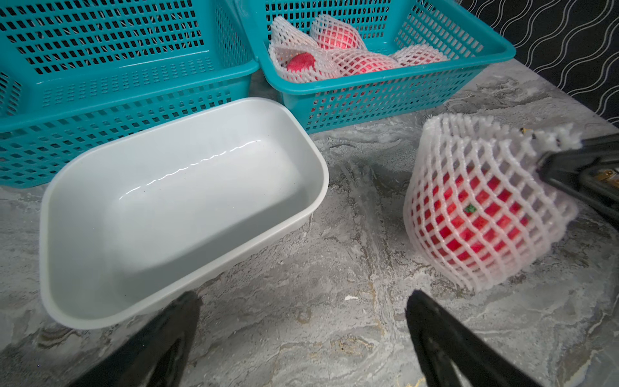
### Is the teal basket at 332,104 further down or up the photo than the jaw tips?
up

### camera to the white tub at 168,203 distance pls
roughly 25.8 cm

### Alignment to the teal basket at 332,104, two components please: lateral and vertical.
3.4 cm right, 4.8 cm up

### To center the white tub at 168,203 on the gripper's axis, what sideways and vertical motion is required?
16.3 cm left, 4.9 cm down

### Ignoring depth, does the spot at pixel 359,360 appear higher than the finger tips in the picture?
no

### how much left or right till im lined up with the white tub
16.3 cm left

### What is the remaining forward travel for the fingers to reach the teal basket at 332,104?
roughly 21.9 cm

